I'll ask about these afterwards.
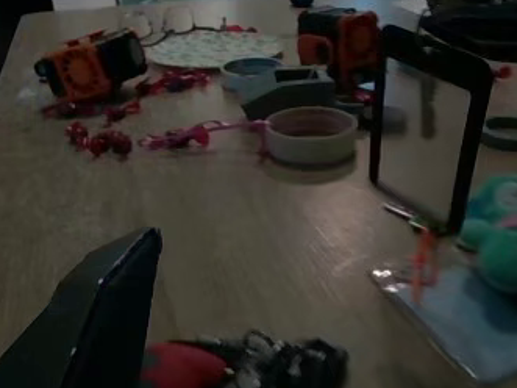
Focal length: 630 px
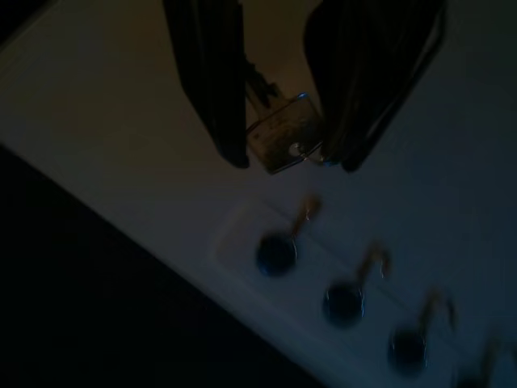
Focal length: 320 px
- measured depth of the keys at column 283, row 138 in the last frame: 4.0 in
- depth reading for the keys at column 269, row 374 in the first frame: 11.9 in
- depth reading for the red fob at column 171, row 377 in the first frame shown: 11.7 in
